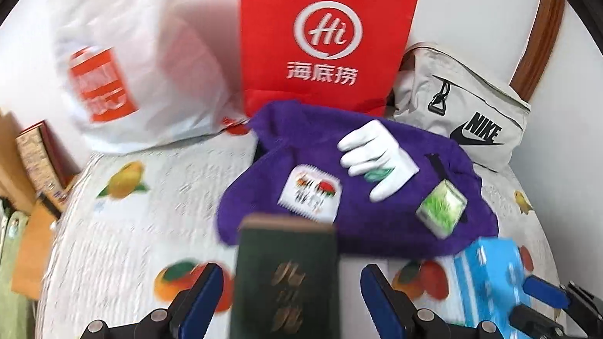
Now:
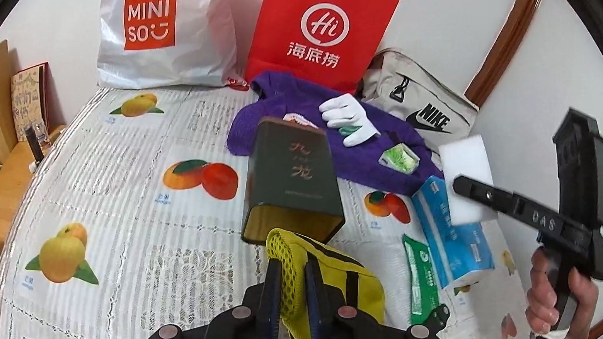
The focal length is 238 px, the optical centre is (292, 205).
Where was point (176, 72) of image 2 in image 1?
[154, 136]
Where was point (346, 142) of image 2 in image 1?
[374, 197]
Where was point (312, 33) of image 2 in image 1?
[314, 45]
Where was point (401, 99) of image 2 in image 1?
[442, 111]
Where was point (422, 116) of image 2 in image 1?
[469, 129]
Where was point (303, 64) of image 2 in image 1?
[311, 86]
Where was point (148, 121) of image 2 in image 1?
[136, 203]
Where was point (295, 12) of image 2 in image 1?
[284, 23]
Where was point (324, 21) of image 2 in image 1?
[327, 26]
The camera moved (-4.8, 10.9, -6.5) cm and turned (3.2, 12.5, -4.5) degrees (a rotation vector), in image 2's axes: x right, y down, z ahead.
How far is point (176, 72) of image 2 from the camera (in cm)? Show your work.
Same point in image 1: (154, 136)
Lens distortion: too large to triangulate
Depth by eye ≈ 28.8 cm
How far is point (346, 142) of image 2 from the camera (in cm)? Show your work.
Same point in image 1: (374, 197)
Lens distortion: small
Without the rotation = (374, 197) rotated by (-3.2, -12.5, 4.5) degrees = (319, 215)
Parallax in y = 215 − 142 = 73 px
Pixels from centre = 215 − 205 = 10 px
Depth = (focal length × move down − pixels from centre × move ahead) / parallax = (238 × 10.9 − 10 × (-6.5)) / 73 = (2594.2 − (-65)) / 73 = 2659.2 / 73 = 36.4 cm
